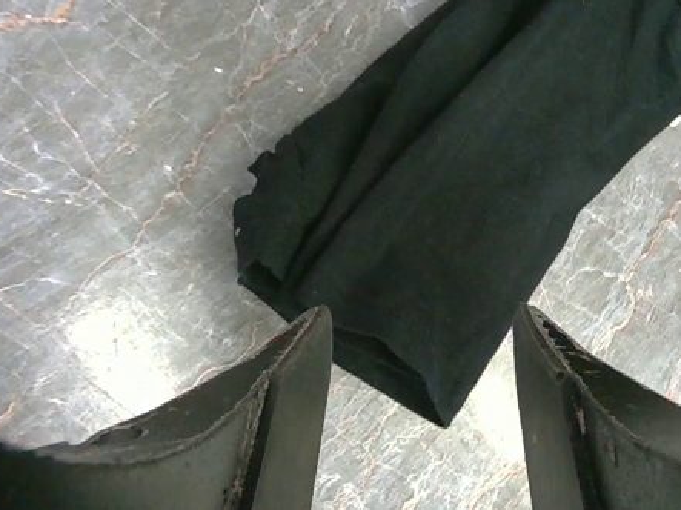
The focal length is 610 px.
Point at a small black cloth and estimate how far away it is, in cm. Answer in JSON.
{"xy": [414, 209], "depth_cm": 21.8}
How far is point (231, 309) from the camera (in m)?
0.215
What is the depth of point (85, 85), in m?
0.200
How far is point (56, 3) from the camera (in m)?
0.197
